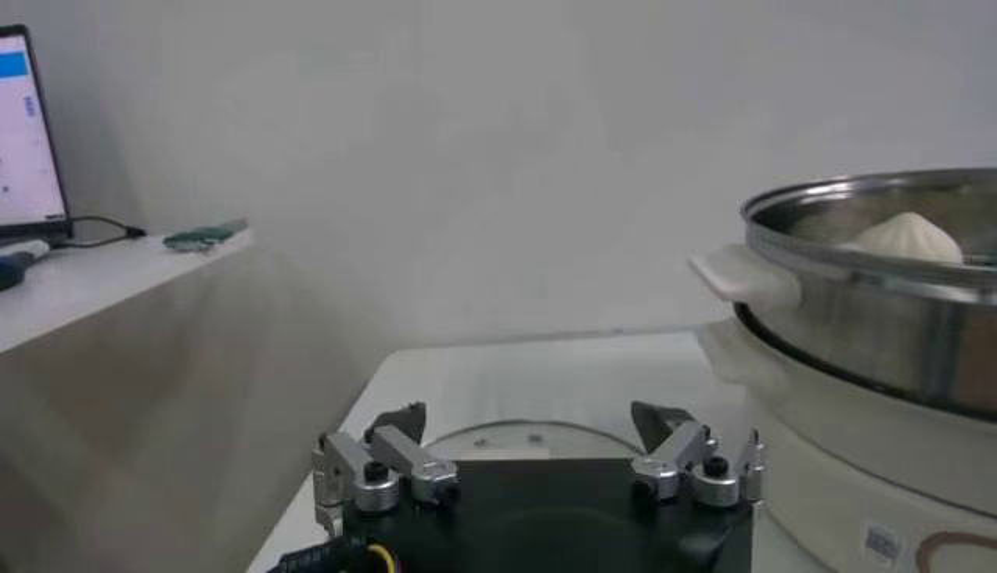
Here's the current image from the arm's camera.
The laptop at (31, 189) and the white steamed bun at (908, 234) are 0.93 m apart.
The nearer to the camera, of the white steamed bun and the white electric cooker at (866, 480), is the white electric cooker.
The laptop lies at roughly 0.64 m from the camera.
